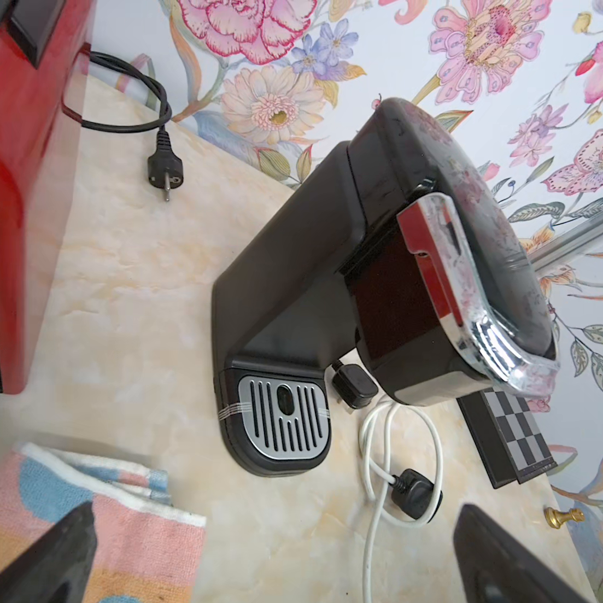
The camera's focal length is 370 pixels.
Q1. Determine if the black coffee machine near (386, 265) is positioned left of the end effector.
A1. No

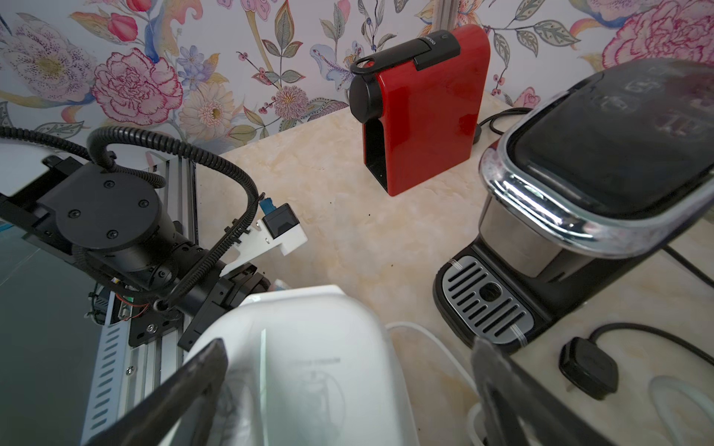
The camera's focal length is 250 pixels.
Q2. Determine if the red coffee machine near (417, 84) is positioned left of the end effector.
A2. No

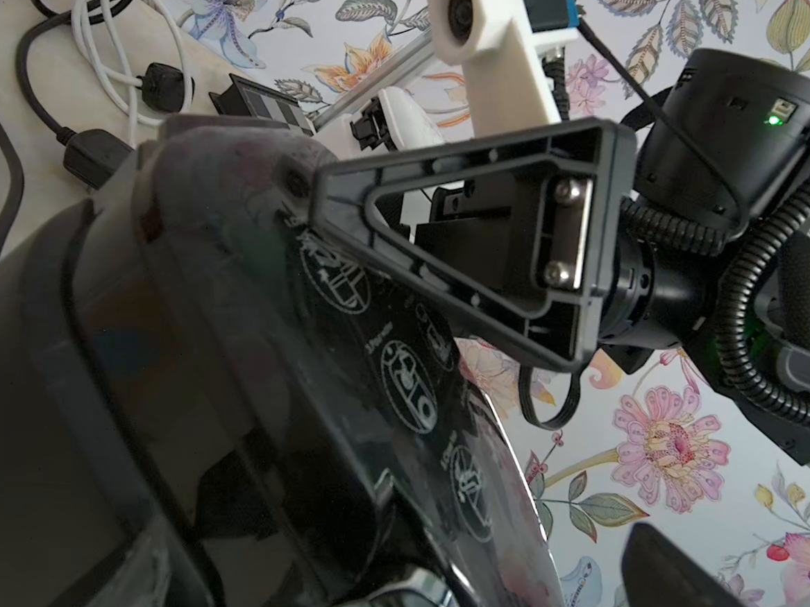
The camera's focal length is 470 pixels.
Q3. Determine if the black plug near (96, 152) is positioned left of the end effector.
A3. Yes

